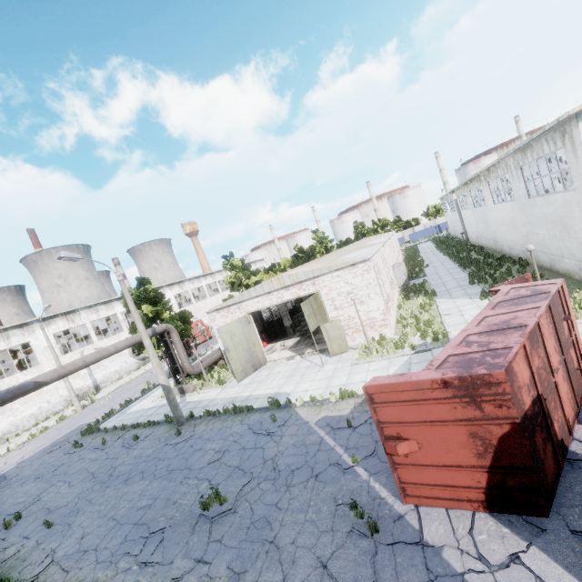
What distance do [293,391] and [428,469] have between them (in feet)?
30.6

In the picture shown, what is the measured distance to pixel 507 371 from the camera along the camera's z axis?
538cm

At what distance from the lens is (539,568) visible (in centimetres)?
489

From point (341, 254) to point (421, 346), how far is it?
13.2 metres

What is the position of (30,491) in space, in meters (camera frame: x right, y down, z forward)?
(-13.26, 10.21, 14.81)

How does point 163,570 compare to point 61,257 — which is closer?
point 163,570

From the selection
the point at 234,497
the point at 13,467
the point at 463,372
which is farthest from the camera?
the point at 13,467

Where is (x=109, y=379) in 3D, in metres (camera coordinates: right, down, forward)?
(-21.90, 10.70, 35.12)

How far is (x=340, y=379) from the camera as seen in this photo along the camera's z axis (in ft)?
47.7

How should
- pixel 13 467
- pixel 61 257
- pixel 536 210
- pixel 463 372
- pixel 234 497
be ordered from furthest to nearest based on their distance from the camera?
pixel 13 467, pixel 536 210, pixel 61 257, pixel 234 497, pixel 463 372

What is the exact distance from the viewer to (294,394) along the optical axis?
1481cm

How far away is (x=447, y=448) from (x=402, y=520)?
2.04 metres

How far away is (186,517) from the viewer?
8.95 meters

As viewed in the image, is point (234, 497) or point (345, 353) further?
point (345, 353)

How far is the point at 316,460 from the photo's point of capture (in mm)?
9492

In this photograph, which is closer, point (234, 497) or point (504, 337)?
point (504, 337)

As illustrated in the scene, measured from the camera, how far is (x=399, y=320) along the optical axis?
1934cm

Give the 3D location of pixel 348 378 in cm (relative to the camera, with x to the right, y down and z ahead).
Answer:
(284, 432, 1431)

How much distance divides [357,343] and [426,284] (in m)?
13.1

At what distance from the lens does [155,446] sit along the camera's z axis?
1466 centimetres

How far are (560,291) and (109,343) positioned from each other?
41.8 metres

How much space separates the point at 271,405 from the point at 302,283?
25.8ft

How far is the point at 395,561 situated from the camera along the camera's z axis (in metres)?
5.83
